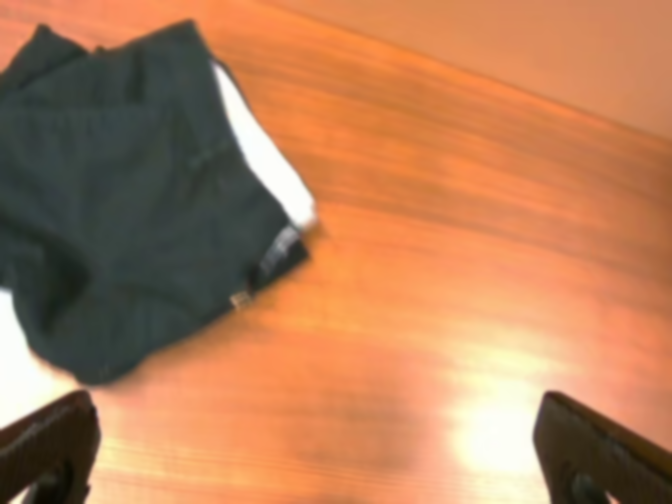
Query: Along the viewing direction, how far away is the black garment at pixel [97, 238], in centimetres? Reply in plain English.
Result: 35.8 centimetres or so.
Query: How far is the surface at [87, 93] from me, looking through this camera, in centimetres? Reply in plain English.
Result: 35.0 centimetres, roughly.
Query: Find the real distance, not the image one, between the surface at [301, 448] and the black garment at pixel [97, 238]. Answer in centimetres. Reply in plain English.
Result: approx 26.4 centimetres
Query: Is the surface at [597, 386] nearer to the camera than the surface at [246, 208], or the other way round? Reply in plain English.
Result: The surface at [246, 208], I think.
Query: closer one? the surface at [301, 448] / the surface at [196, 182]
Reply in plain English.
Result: The surface at [196, 182] is the nearer one.
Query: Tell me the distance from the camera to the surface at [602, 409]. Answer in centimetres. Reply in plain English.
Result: 55.2 centimetres or so.
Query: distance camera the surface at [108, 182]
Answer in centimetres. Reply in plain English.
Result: About 35.5 centimetres from the camera.
